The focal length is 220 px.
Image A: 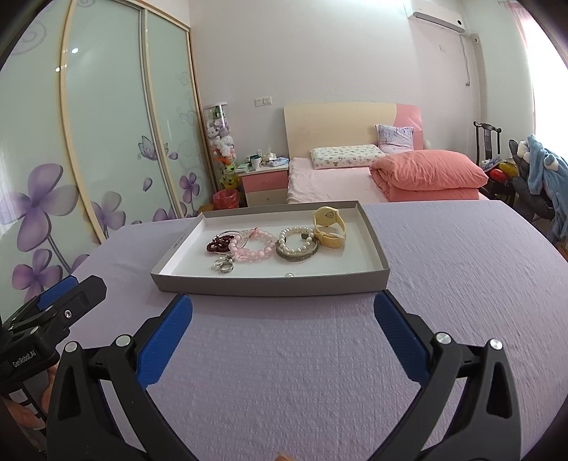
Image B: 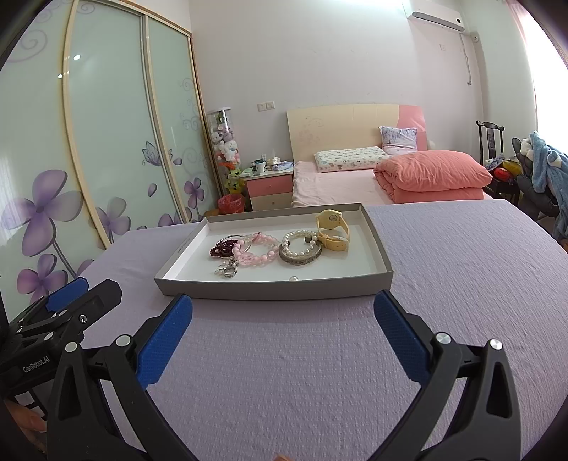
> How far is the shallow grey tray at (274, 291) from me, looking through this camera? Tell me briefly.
Depth: 9.9 inches.
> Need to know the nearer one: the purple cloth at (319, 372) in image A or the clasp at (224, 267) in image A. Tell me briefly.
The purple cloth is nearer the lens.
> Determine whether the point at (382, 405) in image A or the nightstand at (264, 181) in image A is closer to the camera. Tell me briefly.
That's the point at (382, 405) in image A.
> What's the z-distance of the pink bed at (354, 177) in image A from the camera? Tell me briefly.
About 59.2 inches from the camera.
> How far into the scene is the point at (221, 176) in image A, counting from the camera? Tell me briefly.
The point at (221, 176) in image A sits about 85.6 inches away.
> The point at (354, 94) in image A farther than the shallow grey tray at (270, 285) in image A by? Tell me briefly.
It's 62.4 inches farther away.
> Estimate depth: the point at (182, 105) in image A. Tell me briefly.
Close to 64.7 inches.
